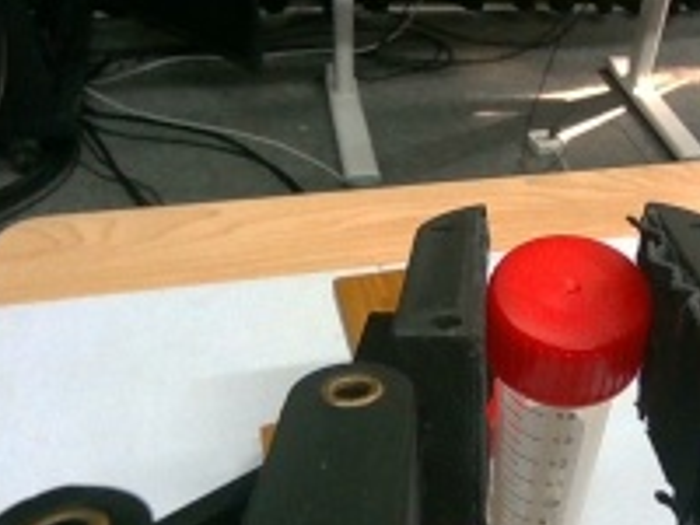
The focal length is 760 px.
Operator: Depth check: is the spot at column 120, row 218 in front of the spot at column 152, row 197 from the camera's point of view? Answer yes or no.
Robot: yes
Operator: How much further away from here is the spot at column 61, row 64 than the spot at column 33, row 299?
Robot: Just about 3.9 feet.
Operator: Between the spot at column 684, row 351 and the spot at column 579, row 29, how far is it?
Robot: Close to 7.3 feet.
Operator: Looking at this photo, what's the depth of the spot at column 579, row 29?
Robot: Depth: 6.9 feet.
Operator: Does the spot at column 15, row 22 appear closer to the camera than the spot at column 684, row 351 in this picture? Answer yes or no.
Robot: no
Operator: How long would a straight line from the spot at column 120, row 218 to the spot at column 152, row 197 be?
Robot: It comes to 3.5 feet.
